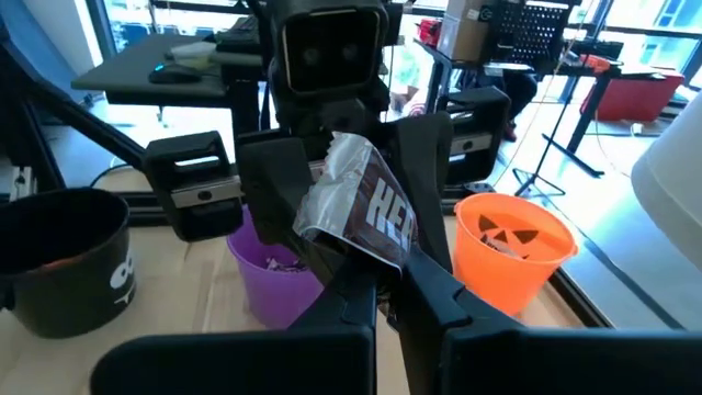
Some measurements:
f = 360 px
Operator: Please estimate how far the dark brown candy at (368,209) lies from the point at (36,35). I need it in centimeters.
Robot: 353.3 centimeters.
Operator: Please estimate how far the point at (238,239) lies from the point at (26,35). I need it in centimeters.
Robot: 315.1 centimeters.
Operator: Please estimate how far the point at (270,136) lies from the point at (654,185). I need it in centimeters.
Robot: 21.0 centimeters.
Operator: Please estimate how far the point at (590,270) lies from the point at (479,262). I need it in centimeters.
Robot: 187.3 centimeters.
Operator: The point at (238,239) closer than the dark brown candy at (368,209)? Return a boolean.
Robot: False
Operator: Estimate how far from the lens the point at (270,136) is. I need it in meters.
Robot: 0.176 meters.
